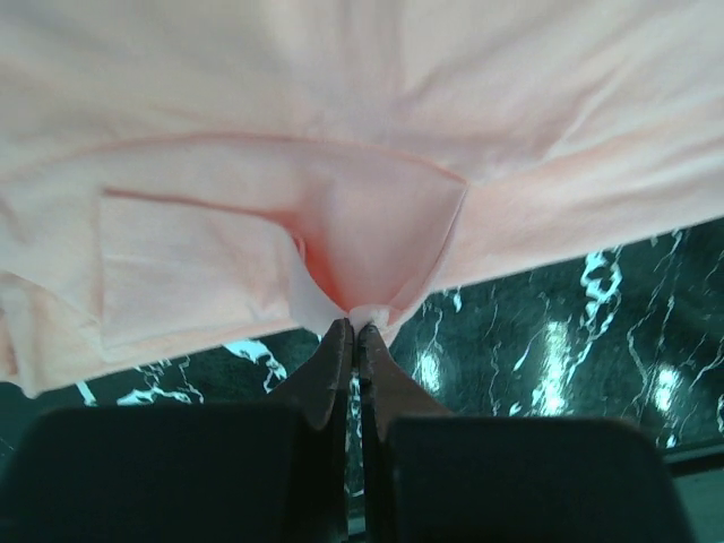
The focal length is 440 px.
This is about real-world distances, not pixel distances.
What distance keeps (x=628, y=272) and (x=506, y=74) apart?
0.505 ft

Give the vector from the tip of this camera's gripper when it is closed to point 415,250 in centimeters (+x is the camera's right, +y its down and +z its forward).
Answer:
(2.7, -3.1, 6.4)

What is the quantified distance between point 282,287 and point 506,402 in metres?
0.186

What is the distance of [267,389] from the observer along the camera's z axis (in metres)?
0.279

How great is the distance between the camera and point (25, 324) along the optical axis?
0.720 feet

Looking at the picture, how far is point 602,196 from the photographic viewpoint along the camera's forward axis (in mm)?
234

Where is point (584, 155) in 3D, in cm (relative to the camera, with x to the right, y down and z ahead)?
(11.1, -6.0, 22.0)

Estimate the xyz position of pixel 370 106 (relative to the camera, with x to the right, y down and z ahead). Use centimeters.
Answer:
(0.3, -7.3, 18.9)

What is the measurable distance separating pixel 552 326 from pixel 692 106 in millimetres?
140

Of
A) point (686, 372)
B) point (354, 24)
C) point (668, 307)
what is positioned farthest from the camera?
point (686, 372)

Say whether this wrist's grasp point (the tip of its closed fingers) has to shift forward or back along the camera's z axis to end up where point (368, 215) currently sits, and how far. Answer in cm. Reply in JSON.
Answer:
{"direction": "forward", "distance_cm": 5.8}

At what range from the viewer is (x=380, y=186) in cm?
20.6

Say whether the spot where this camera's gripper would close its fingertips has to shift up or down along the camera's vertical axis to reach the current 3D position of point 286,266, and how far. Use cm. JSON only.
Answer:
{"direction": "up", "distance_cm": 2.4}

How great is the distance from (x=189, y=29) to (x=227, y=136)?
42 millimetres

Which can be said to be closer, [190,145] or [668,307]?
[190,145]

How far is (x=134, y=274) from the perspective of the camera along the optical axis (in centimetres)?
21.3

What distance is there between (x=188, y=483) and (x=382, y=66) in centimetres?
18.4

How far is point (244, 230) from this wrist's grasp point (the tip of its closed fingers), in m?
0.091

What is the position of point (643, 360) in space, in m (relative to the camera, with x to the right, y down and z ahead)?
(0.196, 0.059, 0.307)

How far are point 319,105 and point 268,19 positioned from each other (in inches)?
1.47

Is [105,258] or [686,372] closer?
[105,258]

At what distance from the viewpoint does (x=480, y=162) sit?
0.208 meters

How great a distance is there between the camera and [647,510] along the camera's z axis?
2.9 cm

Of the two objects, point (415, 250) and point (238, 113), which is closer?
point (238, 113)

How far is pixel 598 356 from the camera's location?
0.300m

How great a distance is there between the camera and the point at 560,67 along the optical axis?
0.190 m

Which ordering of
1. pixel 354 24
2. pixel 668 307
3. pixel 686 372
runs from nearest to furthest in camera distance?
pixel 354 24
pixel 668 307
pixel 686 372
